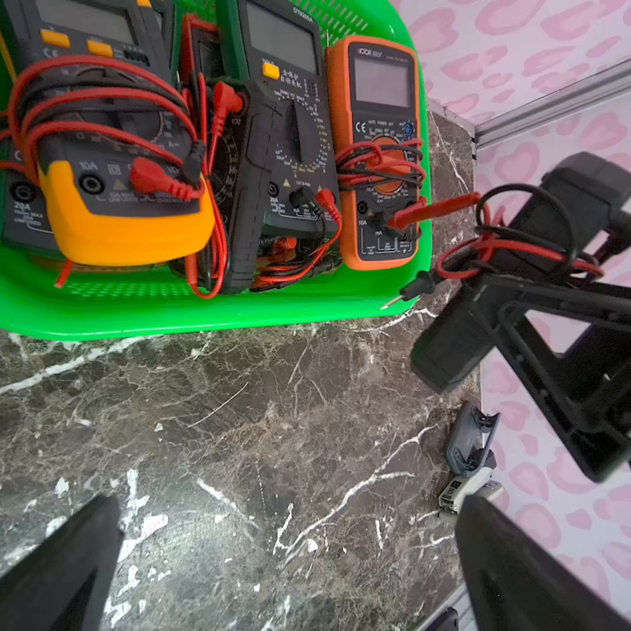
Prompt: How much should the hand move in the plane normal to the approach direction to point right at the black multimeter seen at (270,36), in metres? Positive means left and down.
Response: (0.013, -0.141)

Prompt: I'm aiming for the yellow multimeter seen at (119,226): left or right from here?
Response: left

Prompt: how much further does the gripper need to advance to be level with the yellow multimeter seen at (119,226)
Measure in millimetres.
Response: 75

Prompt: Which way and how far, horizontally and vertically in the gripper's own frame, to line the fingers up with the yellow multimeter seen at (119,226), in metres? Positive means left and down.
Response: (0.065, -0.055)

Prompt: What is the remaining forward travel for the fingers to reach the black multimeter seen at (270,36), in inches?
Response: 9.9

